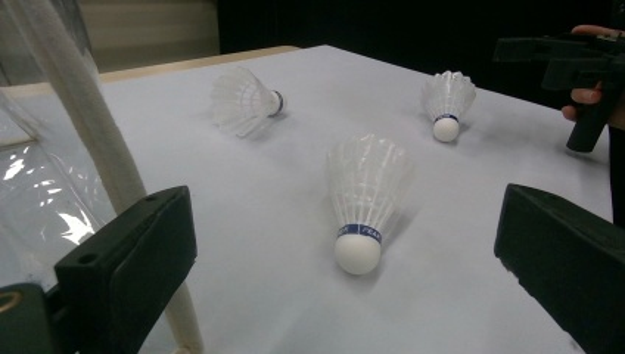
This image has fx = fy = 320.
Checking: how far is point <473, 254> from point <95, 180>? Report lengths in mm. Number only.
271

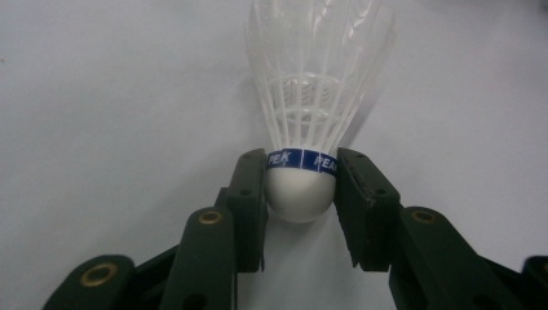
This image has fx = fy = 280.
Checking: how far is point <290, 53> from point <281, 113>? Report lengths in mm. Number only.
18

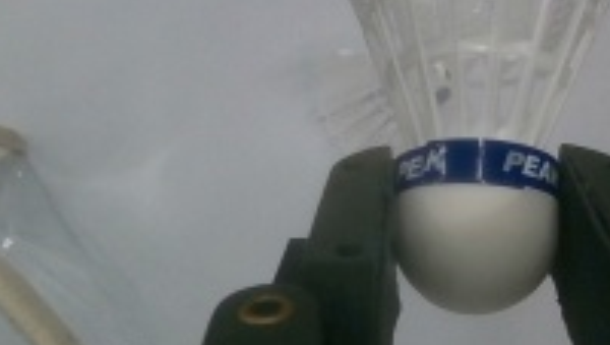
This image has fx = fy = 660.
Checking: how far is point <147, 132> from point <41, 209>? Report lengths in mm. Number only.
59

